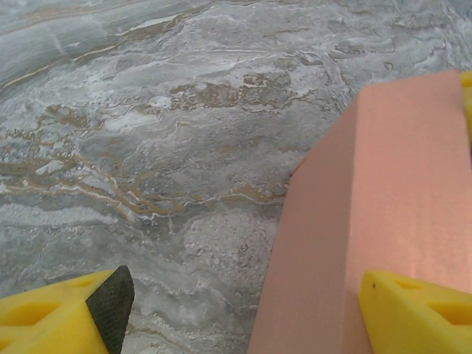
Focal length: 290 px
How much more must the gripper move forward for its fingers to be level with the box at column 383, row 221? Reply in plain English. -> Depth-wise, along the approach, the box at column 383, row 221 lies in front of the fingers by 2.0 cm.
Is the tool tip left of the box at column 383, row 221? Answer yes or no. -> yes
